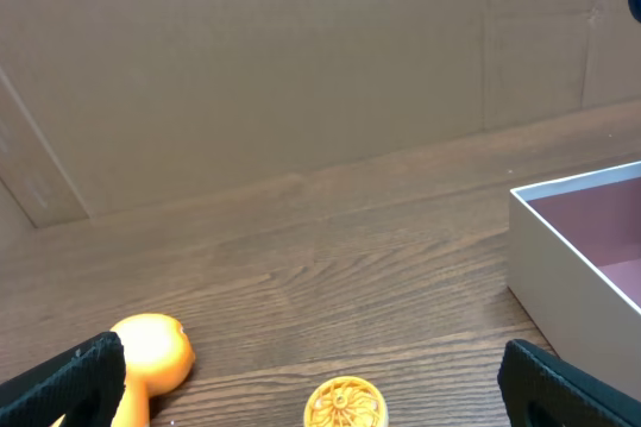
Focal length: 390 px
If the camera rolled a full turn around its lens axis, which side of the image would the orange toy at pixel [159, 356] be on, left or right?
Left.
Which side edge of the frame is the orange toy farthest from: right or left?
Right.
